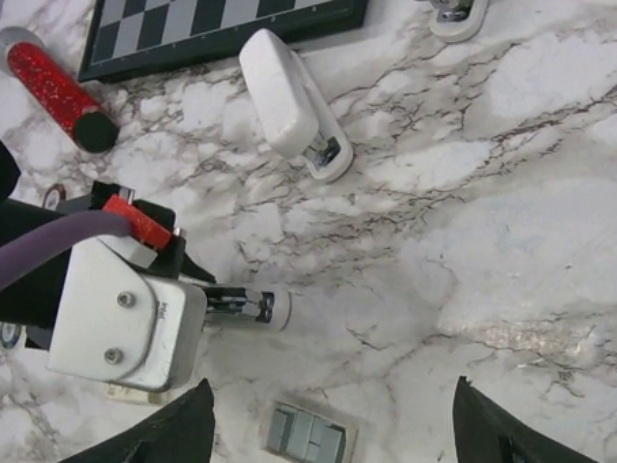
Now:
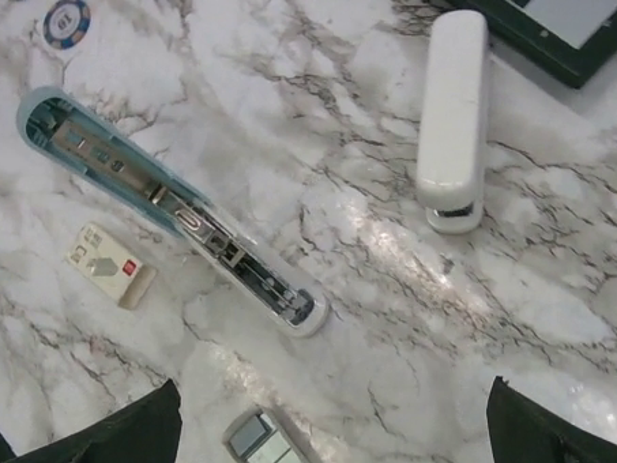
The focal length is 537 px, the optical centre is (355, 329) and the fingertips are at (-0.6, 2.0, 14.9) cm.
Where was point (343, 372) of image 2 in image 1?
[324, 331]
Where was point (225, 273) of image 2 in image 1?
[211, 329]
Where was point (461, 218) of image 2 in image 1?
[336, 158]
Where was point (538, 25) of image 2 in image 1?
[307, 7]
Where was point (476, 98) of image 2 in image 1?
[280, 69]
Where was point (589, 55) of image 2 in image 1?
out of view
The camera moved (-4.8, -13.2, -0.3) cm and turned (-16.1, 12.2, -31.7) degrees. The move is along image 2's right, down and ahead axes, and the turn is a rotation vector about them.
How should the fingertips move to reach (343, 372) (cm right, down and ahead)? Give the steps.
Same point in image 1: (324, 331)
Lens distortion: small
Corrected for the turn = (324, 331) rotated by (16.1, -12.2, 31.7) degrees = (255, 130)
Parallax in y = 130 − 372 = -242 px
Pixels from centre = 130 − 329 = -199 px
Depth = (focal length × move down − pixels from centre × move ahead) / parallax = (537 × (-13.2) − (-199) × (-0.3)) / (-242) = (-7088.4 − 59.7) / (-242) = -7148.1 / (-242) = 29.5 cm
Right of the camera = (x − centre x) × depth / focal length = (343 − 355) × 29.5 / 537 = -0.7 cm
Down from the camera = (y − centre y) × depth / focal length = (372 − 329) × 29.5 / 537 = 2.4 cm
Offset = (right, down, depth) − fingertips = (-0.7, 2.4, 29.5) − (-0.6, 2.0, 14.9) = (-0.1, 0.4, 14.6) cm
Is that point where the fingertips would close? no
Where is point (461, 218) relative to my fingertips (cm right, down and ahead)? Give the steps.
Same point in image 1: (336, 158)
Lens distortion: small
Corrected for the turn = (336, 158) rotated by (16.1, -12.2, 31.7) degrees = (368, -40)
Parallax in y = -40 − 218 = -258 px
Pixels from centre = -40 − 329 = -369 px
Depth = (focal length × move down − pixels from centre × move ahead) / parallax = (537 × (-13.2) − (-369) × (-0.3)) / (-258) = (-7088.4 − 110.7) / (-258) = -7199.1 / (-258) = 27.9 cm
Right of the camera = (x − centre x) × depth / focal length = (461 − 355) × 27.9 / 537 = 5.5 cm
Down from the camera = (y − centre y) × depth / focal length = (218 − 329) × 27.9 / 537 = -5.8 cm
Offset = (right, down, depth) − fingertips = (5.5, -5.8, 27.9) − (-0.6, 2.0, 14.9) = (6.1, -7.8, 13.0) cm
Is that point where the fingertips would close? no
